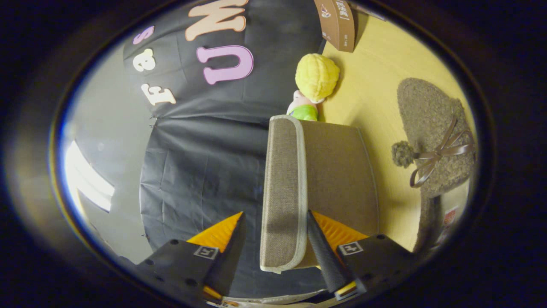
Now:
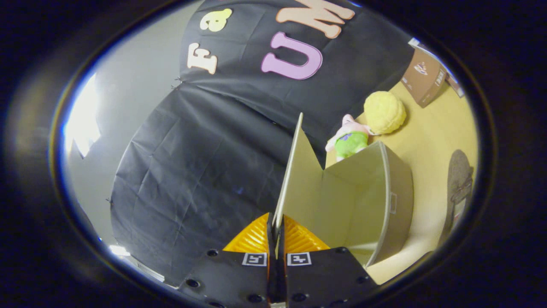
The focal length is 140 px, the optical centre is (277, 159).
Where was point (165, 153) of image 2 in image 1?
[169, 183]
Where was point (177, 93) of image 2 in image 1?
[157, 129]
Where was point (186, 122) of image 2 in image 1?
[175, 150]
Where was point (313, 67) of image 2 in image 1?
[248, 61]
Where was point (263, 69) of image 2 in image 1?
[210, 82]
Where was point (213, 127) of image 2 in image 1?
[197, 146]
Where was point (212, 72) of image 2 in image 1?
[173, 101]
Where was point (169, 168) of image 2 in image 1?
[176, 193]
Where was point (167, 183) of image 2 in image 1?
[180, 205]
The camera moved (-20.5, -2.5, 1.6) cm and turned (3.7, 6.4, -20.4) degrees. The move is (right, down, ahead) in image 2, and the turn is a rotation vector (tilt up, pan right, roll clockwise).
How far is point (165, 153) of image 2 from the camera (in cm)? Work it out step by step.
Same point in image 1: (169, 183)
Lens distortion: too large to triangulate
Depth by eye ~ 72.2 cm
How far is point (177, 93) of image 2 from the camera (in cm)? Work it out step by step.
Same point in image 1: (157, 129)
Lens distortion: too large to triangulate
Depth by eye ~ 84.4 cm
